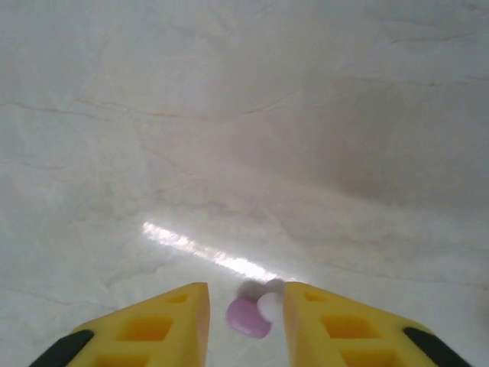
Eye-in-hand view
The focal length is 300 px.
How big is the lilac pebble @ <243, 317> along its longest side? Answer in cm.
2.2
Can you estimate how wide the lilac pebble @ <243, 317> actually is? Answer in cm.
1.4
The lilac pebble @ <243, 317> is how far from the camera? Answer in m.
0.136
